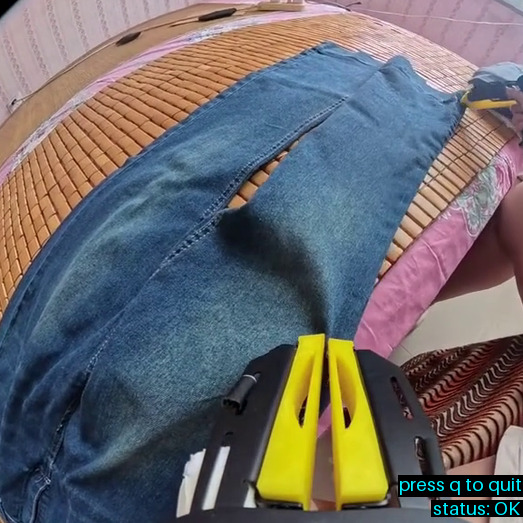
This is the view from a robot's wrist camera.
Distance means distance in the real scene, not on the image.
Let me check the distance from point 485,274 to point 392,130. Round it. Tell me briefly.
Just about 16 inches.
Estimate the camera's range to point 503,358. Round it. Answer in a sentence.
I'd estimate 11 inches.
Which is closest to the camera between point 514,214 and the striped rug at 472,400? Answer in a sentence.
The striped rug at 472,400 sits closer.
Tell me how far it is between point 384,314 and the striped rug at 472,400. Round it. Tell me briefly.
Estimated: 8 inches.
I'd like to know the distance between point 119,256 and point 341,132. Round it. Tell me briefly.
About 13 inches, straight-line.
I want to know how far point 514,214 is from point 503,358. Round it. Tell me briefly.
11 inches or so.
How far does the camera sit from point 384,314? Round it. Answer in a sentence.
I'd estimate 10 inches.
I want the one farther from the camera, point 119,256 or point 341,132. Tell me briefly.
Farther: point 341,132
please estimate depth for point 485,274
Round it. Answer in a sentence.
Point 485,274 sits about 18 inches away.
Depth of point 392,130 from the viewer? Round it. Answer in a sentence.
The depth is 14 inches.
